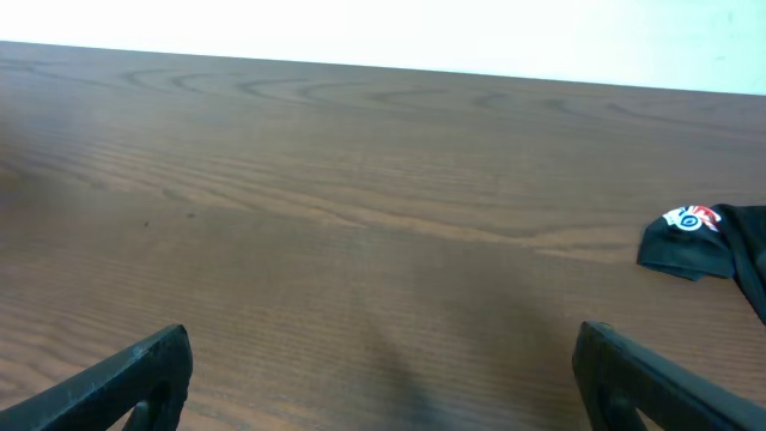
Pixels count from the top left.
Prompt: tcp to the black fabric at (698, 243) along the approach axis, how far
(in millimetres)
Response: 185 millimetres.

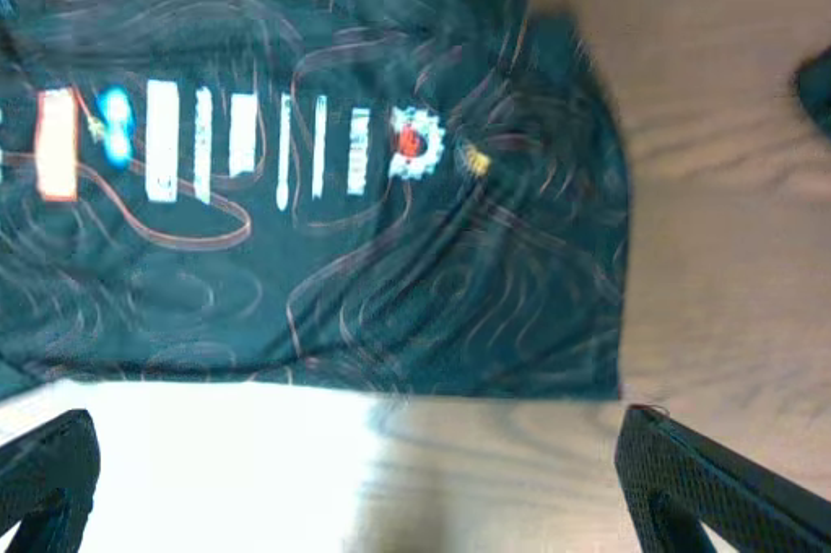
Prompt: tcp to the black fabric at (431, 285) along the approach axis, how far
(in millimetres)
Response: 284 millimetres.

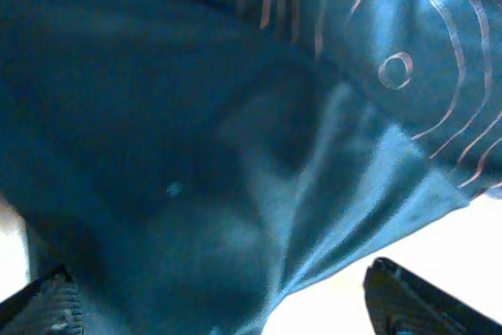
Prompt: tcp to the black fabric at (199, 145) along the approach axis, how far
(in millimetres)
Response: 23 millimetres.

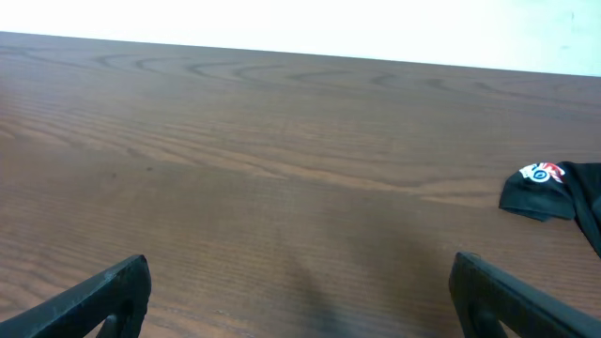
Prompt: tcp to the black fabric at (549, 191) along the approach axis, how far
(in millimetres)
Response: 185 millimetres.

